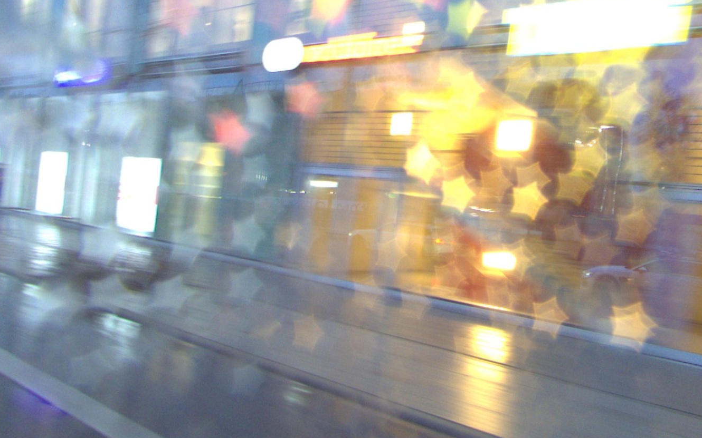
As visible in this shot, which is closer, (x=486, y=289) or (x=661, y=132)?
(x=661, y=132)

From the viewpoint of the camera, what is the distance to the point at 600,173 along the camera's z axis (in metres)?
7.85

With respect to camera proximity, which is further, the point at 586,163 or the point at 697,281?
the point at 586,163

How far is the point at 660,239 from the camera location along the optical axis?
7.36 m

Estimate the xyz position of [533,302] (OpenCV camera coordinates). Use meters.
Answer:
(2.99, 1.33, 8.37)

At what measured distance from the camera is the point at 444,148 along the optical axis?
15218mm

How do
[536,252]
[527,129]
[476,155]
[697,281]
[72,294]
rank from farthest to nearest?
[536,252] > [476,155] > [527,129] > [72,294] > [697,281]

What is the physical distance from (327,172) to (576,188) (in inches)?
198

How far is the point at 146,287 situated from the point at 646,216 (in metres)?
7.97

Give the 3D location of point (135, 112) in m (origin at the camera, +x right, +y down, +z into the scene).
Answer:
(-3.56, -1.70, 8.87)

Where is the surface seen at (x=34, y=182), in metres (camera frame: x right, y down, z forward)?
(-10.95, -1.20, 18.59)

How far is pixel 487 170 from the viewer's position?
1188 cm

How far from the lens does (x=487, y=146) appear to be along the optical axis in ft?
39.0

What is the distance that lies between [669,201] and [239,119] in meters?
9.30

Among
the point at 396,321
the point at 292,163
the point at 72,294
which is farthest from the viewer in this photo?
the point at 292,163

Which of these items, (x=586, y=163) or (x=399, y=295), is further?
(x=399, y=295)

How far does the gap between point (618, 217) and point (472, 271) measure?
4.59 meters

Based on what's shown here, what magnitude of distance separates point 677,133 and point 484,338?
13.0ft

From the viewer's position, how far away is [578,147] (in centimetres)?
827

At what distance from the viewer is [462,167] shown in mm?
12237

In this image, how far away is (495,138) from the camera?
1175cm

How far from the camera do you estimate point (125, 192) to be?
885 cm

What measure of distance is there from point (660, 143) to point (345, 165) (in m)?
5.60
